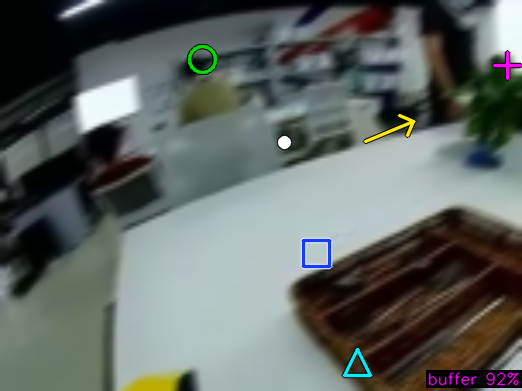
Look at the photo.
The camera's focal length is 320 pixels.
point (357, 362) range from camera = 0.27 m
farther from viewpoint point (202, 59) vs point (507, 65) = point (202, 59)
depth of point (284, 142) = 3.38 m
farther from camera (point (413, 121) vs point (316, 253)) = point (413, 121)
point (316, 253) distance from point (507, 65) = 0.78 m
